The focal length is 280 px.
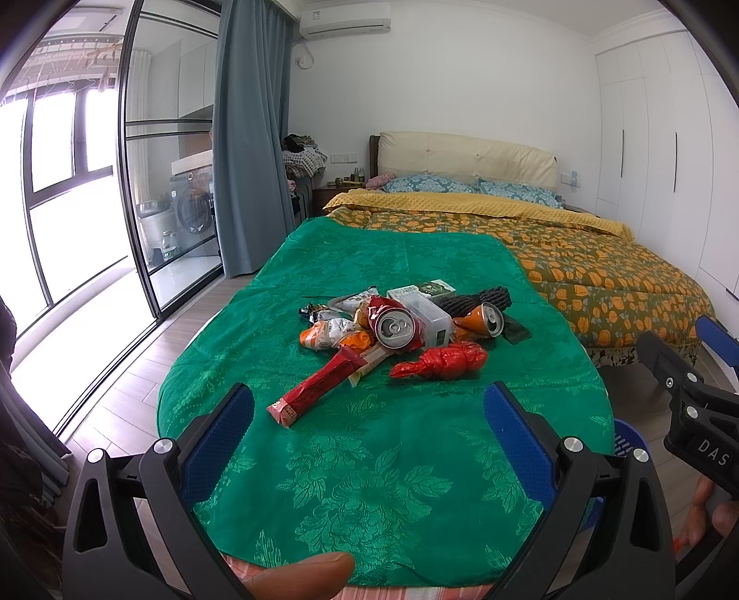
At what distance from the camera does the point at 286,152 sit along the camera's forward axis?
6.918ft

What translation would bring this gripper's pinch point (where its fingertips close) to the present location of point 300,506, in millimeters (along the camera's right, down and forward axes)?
(-61, 140, 72)

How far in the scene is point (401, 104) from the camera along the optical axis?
2070 mm

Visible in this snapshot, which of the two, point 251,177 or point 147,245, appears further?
point 147,245

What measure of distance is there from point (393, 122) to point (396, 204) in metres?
1.514

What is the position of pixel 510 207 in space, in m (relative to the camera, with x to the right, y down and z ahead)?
(0.731, -0.530, 1.265)

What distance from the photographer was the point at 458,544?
0.164 meters

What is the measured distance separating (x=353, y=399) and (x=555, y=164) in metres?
2.780

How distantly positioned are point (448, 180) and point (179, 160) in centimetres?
251.7

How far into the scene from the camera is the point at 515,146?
1.959m

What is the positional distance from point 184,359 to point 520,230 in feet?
3.898

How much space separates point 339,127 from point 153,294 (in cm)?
215.1

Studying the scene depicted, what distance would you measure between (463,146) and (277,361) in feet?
7.983

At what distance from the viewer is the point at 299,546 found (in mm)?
166

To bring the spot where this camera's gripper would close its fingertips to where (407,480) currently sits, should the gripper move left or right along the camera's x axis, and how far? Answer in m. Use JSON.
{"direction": "right", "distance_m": 0.036}

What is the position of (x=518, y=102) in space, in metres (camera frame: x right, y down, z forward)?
(1.383, -1.918, 1.809)

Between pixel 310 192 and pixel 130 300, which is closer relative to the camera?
pixel 130 300

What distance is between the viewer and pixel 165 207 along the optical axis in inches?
84.88

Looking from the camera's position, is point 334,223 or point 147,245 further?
point 147,245

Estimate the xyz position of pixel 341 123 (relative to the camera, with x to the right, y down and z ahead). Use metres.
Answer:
(-0.268, -1.767, 2.258)

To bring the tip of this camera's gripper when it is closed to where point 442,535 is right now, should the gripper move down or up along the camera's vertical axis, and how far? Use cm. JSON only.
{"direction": "down", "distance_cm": 15.3}

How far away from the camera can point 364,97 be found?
6.851 ft

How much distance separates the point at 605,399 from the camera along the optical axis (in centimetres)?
27.3

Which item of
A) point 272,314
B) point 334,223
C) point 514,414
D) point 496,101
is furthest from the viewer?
point 496,101

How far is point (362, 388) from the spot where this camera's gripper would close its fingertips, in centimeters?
21.5

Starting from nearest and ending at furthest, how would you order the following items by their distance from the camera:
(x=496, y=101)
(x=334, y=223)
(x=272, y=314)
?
(x=272, y=314) < (x=334, y=223) < (x=496, y=101)

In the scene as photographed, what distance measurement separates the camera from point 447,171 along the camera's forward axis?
2153 millimetres
